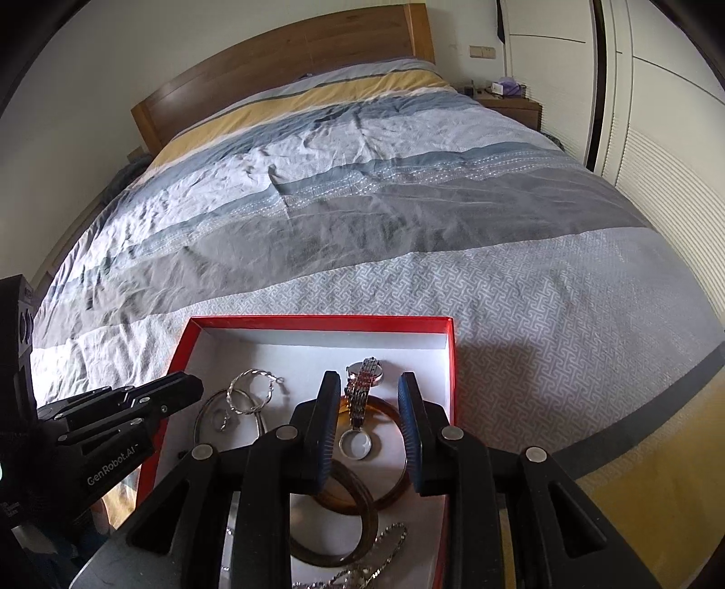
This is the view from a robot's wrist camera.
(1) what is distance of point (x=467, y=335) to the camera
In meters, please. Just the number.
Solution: 0.185
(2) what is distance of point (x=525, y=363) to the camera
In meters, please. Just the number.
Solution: 0.163
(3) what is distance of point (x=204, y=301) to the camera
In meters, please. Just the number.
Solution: 0.262
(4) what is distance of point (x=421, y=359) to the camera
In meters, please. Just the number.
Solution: 0.181
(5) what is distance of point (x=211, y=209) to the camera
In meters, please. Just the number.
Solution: 0.435
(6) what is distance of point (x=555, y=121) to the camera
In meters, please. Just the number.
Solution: 0.927
